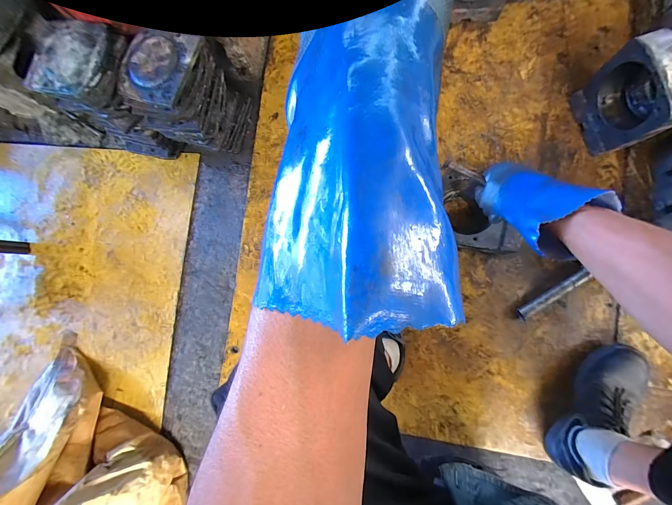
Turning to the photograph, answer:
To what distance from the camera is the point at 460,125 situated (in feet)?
2.38

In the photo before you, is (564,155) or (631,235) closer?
(631,235)

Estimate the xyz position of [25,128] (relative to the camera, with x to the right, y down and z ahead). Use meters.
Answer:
(-0.891, -0.355, 0.861)

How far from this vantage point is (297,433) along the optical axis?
0.453 ft

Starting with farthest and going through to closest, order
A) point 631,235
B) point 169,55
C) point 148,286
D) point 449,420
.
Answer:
point 148,286
point 449,420
point 169,55
point 631,235

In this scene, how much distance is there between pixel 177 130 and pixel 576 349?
98.8cm

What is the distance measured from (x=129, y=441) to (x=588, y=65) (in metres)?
1.36

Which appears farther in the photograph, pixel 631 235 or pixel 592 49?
pixel 592 49

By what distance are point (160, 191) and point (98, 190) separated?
171mm

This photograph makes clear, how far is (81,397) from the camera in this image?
65.9cm

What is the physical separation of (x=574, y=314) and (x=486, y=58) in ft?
2.07

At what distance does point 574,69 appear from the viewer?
701 millimetres

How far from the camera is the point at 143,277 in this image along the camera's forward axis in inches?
30.50

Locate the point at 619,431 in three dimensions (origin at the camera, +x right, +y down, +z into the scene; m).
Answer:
(0.505, 0.319, 0.533)

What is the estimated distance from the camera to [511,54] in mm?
722

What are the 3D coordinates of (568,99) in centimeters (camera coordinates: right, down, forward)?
(54.1, -35.6, 69.8)

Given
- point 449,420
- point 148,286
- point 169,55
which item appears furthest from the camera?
point 148,286

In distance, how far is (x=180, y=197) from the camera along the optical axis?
0.80 metres

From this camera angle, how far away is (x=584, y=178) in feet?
2.22

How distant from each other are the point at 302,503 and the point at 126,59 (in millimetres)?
768

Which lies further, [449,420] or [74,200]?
[74,200]

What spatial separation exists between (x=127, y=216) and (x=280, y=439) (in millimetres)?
857

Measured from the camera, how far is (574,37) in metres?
0.70
